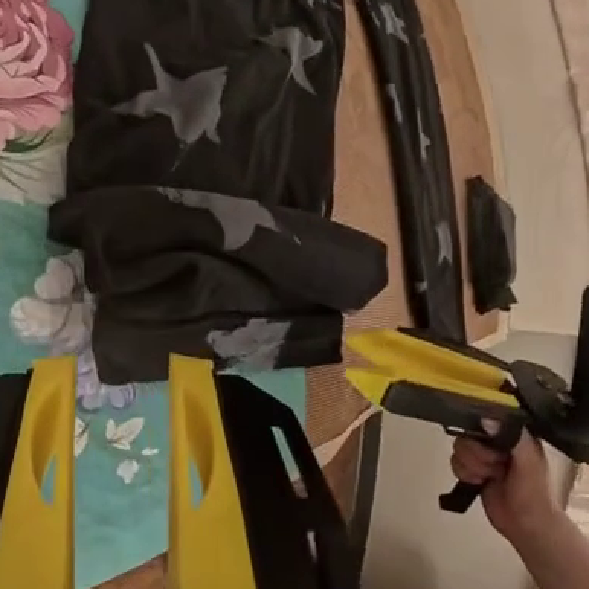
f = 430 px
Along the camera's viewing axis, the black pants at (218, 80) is 12.0 inches out.
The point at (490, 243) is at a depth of 36.6 inches.
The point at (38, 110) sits 7.8 inches from the camera.
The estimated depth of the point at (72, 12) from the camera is 8.7 inches.
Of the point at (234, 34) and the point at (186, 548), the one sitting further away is the point at (234, 34).
